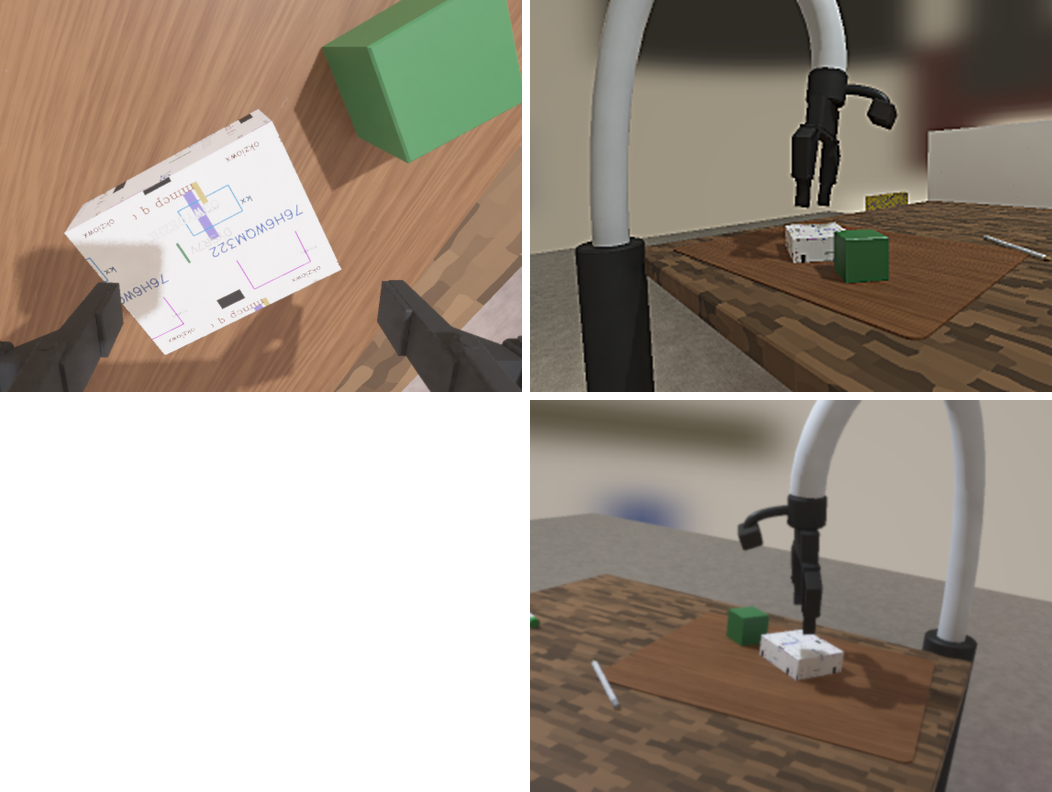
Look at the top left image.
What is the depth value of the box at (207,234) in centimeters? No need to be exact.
16 cm
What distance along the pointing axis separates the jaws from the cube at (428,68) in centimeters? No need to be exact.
2 cm
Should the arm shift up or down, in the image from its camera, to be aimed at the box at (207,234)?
up
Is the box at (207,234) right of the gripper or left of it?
left
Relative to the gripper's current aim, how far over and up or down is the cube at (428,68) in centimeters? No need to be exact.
6 cm right, 8 cm up
